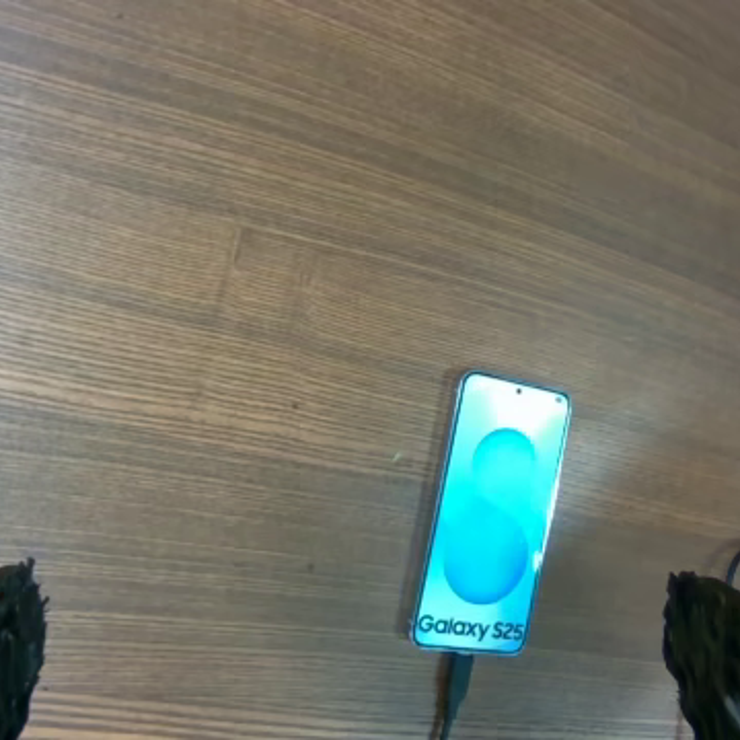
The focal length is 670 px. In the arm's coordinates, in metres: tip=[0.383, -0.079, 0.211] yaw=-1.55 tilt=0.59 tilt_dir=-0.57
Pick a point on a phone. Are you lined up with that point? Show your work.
Phone: at (510, 414)
Spot straight below the gripper: (192, 453)
Offset right in the image ≈ 0.165 m
Offset up in the image ≈ 0.018 m
Image right, in the arm's axes = (cos(yaw), sin(yaw)) = (cos(-1.55), sin(-1.55)) = (0.021, -1.000)
Image up, in the arm's axes = (-sin(yaw), cos(yaw)) = (1.000, 0.021)
Move = offset right × image right + offset up × image up = 0.165 × (0.021, -1.000) + 0.018 × (1.000, 0.021) = (0.021, -0.165) m
Goal = tip + move = (0.383, -0.079) + (0.021, -0.165) = (0.404, -0.244) m
Distance to move = √(0.021² + (-0.165)²) = 0.166 m
Lined up (within 0.02 m)? 0.166 ≥ 0.02, so no
